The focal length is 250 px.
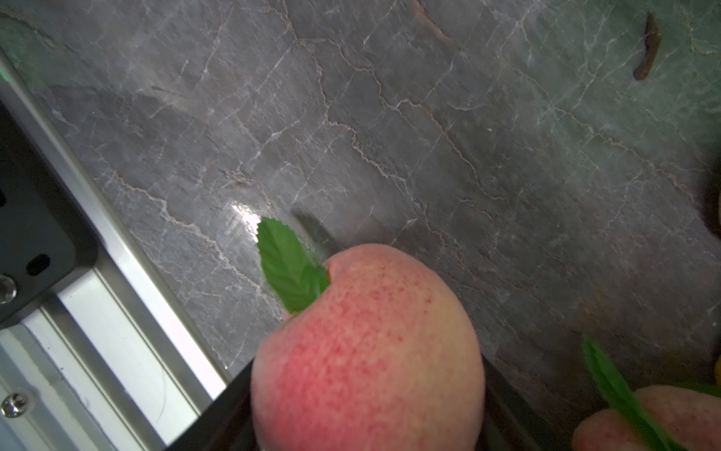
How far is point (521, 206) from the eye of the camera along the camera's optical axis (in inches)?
5.13

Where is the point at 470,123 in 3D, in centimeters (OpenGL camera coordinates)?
(5.4, 4.6, -12.9)

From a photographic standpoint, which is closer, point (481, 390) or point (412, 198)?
point (481, 390)

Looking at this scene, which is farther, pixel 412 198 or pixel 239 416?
pixel 412 198

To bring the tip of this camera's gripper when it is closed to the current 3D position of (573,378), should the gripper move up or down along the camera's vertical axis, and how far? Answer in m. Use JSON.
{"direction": "down", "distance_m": 0.027}

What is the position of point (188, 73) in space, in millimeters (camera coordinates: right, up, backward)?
(-87, 67, -124)

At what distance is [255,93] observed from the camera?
125 mm

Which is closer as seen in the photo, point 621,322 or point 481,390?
point 481,390

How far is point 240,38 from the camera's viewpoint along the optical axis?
125mm

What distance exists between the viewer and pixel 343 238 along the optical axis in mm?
127

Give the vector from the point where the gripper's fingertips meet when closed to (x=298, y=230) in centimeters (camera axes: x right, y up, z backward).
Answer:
(-3.4, 4.6, -3.1)

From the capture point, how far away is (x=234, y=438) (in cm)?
6.9

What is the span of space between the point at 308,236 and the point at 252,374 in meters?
0.06

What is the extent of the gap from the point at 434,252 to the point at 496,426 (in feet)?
0.22

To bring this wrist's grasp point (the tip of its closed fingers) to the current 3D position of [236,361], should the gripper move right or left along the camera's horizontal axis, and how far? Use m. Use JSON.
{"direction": "left", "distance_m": 0.064}

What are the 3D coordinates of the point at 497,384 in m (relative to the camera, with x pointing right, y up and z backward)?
(0.041, -0.047, -0.078)

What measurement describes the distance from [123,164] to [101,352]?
0.279 ft

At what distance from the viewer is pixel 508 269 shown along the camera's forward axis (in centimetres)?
13.0

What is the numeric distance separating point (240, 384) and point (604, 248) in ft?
0.57

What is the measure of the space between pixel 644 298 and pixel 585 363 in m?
0.04

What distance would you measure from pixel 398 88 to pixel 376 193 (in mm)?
50

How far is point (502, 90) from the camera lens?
129 millimetres

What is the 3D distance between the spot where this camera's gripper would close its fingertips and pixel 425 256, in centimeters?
5.6

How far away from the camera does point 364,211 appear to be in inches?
5.01

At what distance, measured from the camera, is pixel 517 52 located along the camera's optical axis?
0.425 ft
